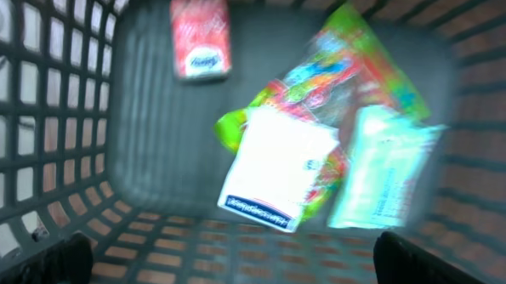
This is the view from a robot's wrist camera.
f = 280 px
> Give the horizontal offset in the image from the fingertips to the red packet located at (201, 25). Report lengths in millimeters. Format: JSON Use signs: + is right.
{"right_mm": -32}
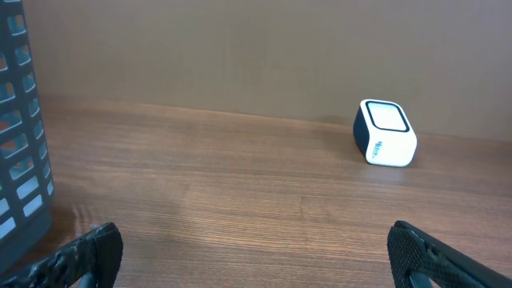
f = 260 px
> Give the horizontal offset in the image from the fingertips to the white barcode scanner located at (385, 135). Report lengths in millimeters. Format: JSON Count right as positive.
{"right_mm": 227}
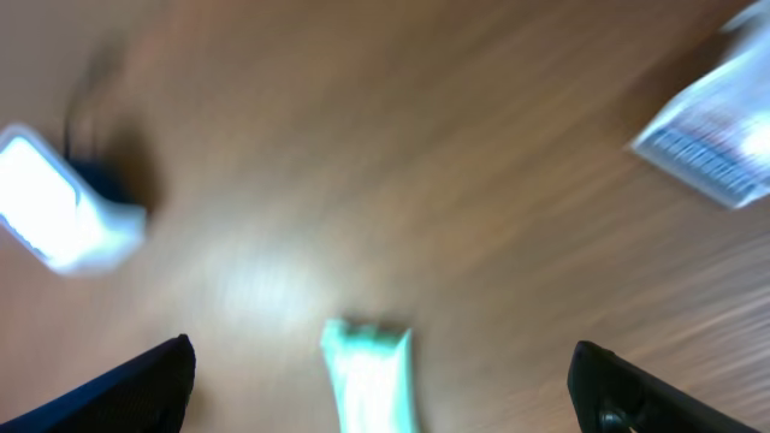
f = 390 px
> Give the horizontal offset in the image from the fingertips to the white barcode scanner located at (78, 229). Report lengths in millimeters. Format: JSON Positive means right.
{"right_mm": -304}
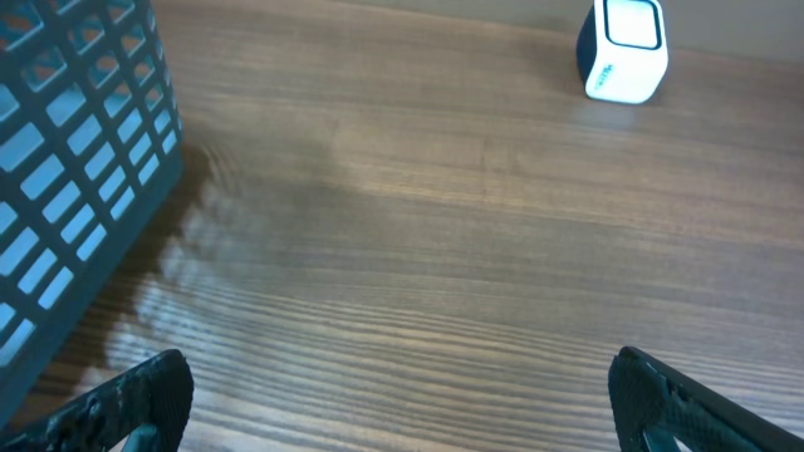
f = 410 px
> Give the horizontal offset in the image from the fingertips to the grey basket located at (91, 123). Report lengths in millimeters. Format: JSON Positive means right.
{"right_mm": -191}
